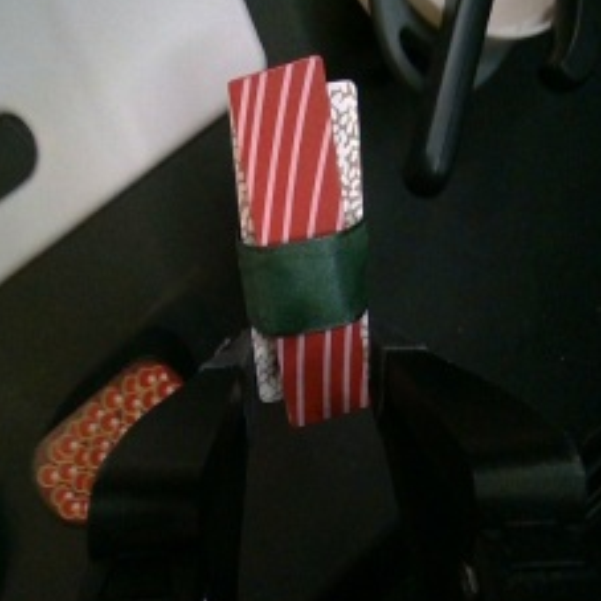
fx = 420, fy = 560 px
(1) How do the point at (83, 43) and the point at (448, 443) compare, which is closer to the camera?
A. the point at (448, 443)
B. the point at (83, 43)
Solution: A
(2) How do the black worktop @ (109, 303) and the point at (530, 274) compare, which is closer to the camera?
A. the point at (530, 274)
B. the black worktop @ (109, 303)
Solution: B
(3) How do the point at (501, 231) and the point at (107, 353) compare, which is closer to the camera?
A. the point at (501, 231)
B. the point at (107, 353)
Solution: B
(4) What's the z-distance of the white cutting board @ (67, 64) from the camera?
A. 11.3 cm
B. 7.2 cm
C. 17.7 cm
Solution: C
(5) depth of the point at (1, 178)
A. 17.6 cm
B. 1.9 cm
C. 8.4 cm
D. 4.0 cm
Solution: A
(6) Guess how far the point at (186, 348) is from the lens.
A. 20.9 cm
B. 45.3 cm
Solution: A
